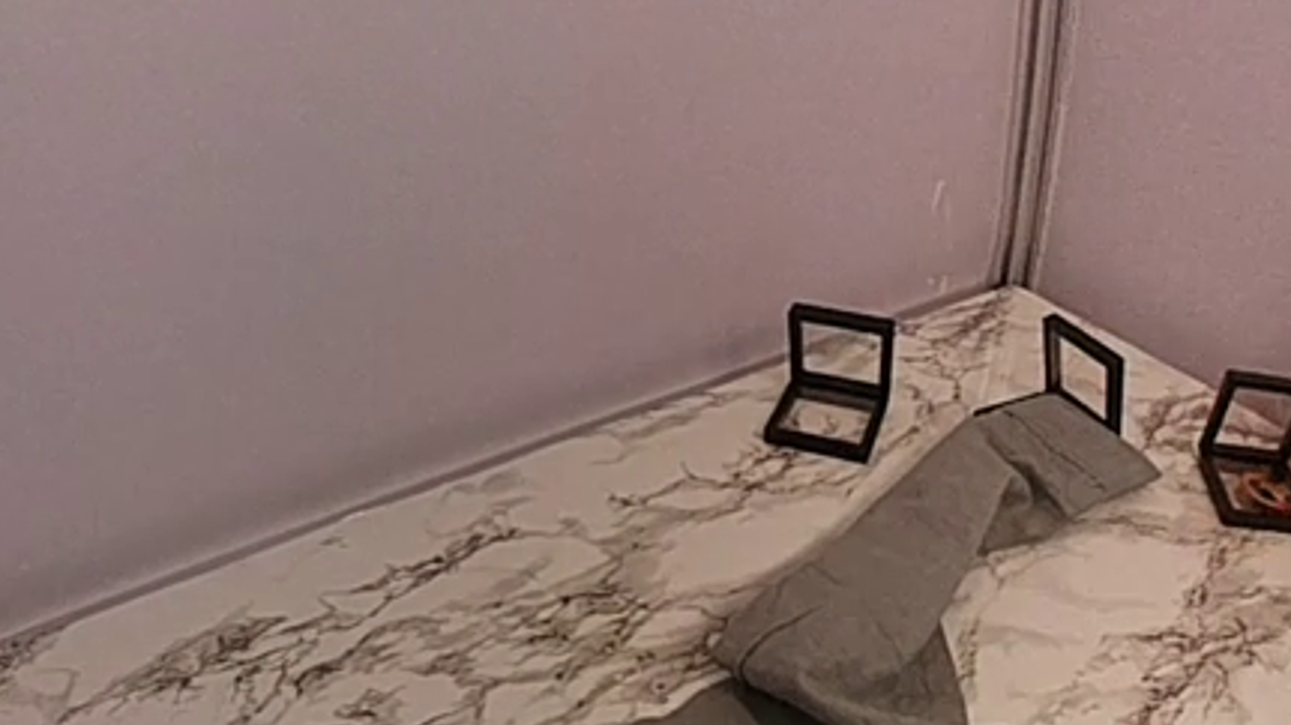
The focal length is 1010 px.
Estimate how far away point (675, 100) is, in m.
0.61
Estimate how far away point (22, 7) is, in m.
0.40
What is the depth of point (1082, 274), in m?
0.81
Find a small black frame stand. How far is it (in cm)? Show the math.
Pixel: (846, 393)
Edges: (788, 373), (888, 393)
Size in pixels = √((888 − 788)² + (393 − 373)²) = 102 px
True size ≈ 7.0 cm
Distance = focal length × true size / size in pixels = 1010 × 7.0 / 102 = 69.3 cm
